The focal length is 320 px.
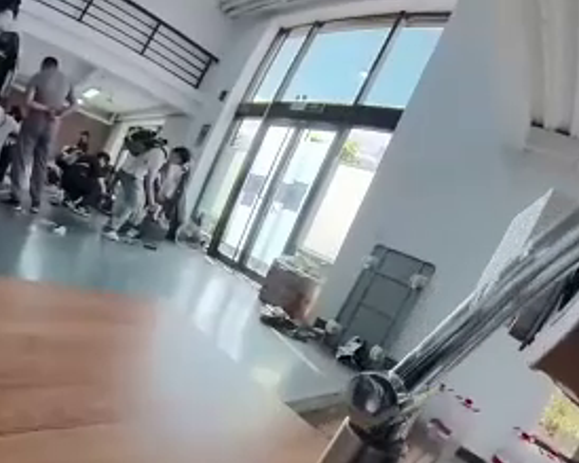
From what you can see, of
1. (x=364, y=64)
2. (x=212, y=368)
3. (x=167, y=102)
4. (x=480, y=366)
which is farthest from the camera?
(x=167, y=102)

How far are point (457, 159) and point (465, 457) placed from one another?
9.236 feet

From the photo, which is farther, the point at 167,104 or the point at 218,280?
the point at 167,104

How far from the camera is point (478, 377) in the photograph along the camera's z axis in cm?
219.4

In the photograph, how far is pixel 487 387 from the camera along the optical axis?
211.7 cm

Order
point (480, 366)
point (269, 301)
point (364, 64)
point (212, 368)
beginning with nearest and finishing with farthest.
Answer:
point (212, 368) → point (480, 366) → point (269, 301) → point (364, 64)

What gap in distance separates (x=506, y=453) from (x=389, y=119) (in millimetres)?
3907

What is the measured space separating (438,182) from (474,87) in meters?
1.161

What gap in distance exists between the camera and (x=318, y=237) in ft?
13.974

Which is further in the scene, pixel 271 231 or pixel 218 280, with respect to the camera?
pixel 271 231

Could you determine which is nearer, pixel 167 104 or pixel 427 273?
pixel 427 273

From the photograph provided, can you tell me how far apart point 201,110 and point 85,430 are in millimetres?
6870

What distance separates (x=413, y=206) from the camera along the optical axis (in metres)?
3.138

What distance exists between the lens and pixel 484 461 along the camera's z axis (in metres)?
1.865

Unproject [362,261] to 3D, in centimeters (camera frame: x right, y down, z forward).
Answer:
(75.3, 29.0, 327.3)

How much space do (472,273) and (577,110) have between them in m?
1.635

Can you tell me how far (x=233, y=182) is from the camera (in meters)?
5.722

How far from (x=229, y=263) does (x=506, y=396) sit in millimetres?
4222

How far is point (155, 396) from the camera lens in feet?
1.360

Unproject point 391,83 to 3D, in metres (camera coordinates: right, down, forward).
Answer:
(1.324, -2.066, 4.283)

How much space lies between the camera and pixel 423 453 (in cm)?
195.3

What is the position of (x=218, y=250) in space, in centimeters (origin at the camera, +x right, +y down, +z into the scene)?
(-119.8, 29.7, 546.3)

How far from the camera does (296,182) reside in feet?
15.890
